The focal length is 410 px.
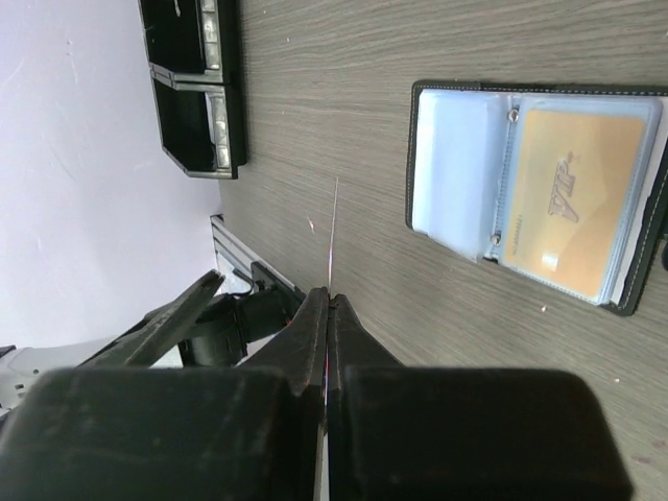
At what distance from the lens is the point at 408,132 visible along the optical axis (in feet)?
0.96

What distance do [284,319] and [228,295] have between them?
0.08m

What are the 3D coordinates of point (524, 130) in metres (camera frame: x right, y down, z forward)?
(0.099, -0.062, 0.212)

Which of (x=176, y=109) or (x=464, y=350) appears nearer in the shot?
(x=464, y=350)

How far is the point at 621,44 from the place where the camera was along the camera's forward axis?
17.3 cm

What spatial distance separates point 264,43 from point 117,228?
45.2 cm

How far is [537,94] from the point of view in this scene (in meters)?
0.21

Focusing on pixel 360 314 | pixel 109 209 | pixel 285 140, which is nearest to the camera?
pixel 360 314

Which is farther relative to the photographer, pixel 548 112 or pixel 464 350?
pixel 464 350

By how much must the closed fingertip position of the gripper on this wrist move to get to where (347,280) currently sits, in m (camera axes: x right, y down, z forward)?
(0.014, 0.013, 0.268)

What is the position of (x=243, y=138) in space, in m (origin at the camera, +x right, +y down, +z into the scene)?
(-0.123, -0.149, 0.545)

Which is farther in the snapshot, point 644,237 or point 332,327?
point 644,237

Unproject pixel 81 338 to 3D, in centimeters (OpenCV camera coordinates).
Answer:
(-47.1, 16.4, 75.1)

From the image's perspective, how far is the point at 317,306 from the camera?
122 millimetres

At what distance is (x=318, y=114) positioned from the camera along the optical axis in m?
0.38

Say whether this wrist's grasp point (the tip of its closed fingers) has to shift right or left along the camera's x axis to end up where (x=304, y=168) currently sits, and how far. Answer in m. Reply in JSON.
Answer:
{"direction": "left", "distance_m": 0.030}

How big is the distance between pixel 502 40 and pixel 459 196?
0.290ft

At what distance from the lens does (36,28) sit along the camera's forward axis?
0.56 metres

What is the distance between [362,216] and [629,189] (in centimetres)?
21.5

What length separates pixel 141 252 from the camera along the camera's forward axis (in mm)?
752

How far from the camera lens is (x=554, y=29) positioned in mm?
193

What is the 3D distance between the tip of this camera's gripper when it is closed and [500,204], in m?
0.14

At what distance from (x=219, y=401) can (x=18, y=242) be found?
78.5 centimetres

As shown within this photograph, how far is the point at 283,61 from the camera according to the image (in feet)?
1.36

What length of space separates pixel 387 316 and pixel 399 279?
0.150 ft

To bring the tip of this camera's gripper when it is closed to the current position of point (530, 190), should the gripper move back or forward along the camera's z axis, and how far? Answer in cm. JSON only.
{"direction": "forward", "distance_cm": 6.7}

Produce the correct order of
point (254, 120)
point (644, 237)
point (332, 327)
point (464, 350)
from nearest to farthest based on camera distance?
point (332, 327) < point (644, 237) < point (464, 350) < point (254, 120)
